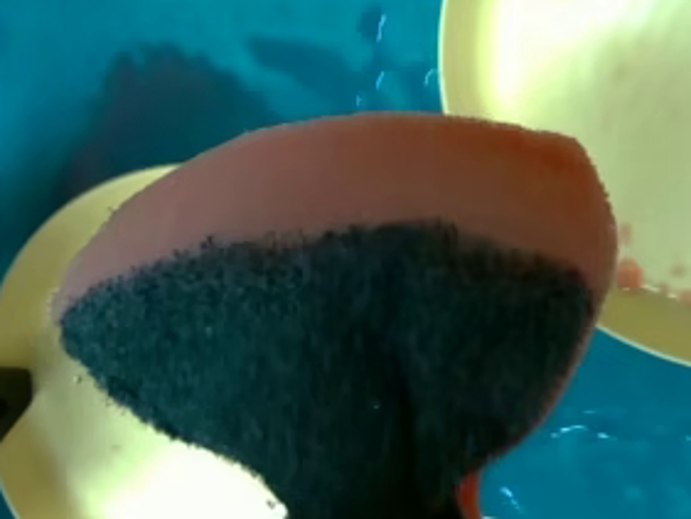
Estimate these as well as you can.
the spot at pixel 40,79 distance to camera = 345 millimeters
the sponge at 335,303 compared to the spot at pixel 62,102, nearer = The sponge at 335,303
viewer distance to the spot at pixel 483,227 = 72 millimeters
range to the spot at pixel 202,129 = 317 millimeters
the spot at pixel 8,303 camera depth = 325 millimeters
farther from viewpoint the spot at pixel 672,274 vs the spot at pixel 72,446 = The spot at pixel 72,446
